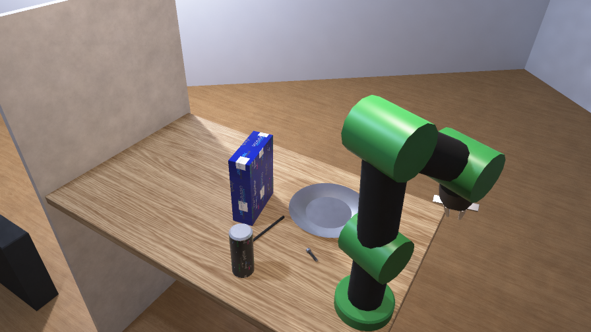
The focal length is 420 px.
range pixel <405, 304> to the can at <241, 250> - 118.4 cm
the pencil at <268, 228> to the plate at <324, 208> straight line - 17.5 cm
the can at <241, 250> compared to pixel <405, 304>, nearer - the can at <241, 250>
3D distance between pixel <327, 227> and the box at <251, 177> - 25.4 cm
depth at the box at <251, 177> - 103.3 cm
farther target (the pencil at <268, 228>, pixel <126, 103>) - pixel <126, 103>
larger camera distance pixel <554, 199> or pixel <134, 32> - pixel <554, 199>
